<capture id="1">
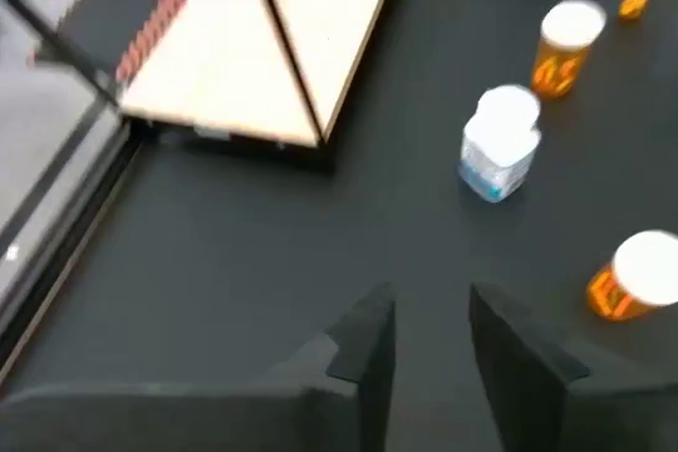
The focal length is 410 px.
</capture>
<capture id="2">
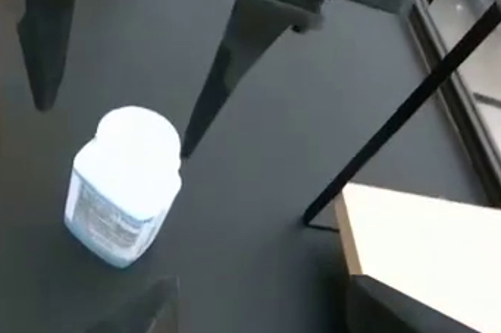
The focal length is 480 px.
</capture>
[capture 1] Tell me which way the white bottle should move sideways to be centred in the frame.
Left.
